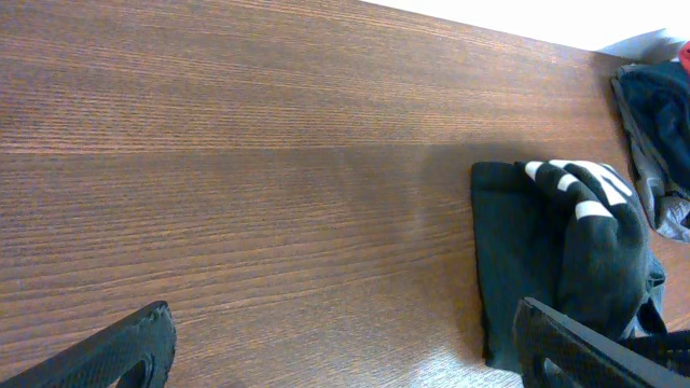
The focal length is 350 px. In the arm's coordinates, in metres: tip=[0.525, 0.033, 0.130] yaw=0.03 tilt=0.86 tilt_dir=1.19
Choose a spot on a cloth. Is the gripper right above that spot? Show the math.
Cloth: pixel (528, 231)
Where the gripper would land: (246, 311)
Error right in the picture ≈ 0.258 m
Error up in the picture ≈ 0.075 m
Picture right, in the arm's axes = (cos(yaw), sin(yaw)) = (cos(0.03), sin(0.03)) = (1.000, 0.030)
Picture up, in the arm's axes = (-sin(yaw), cos(yaw)) = (-0.030, 1.000)
Move = error right · picture right + error up · picture up = 0.258 · (1.000, 0.030) + 0.075 · (-0.030, 1.000) = (0.256, 0.083) m
Target = tip + move = (0.525, 0.033) + (0.256, 0.083) = (0.781, 0.116) m
Length of the move = √(0.256² + 0.083²) = 0.269 m
Lined up (within 0.02 m)? 0.269 ≥ 0.02, so no
